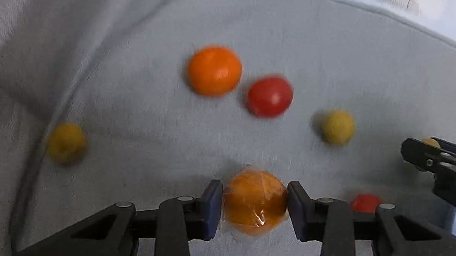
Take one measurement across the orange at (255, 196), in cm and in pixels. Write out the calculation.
Real span ≈ 3.6 cm
Edges: (250, 235), (259, 170)
Apparent span = √((259 − 250)² + (235 − 170)²) = 66 px
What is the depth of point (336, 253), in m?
0.066
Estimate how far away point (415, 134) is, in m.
0.239
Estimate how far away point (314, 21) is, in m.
0.268
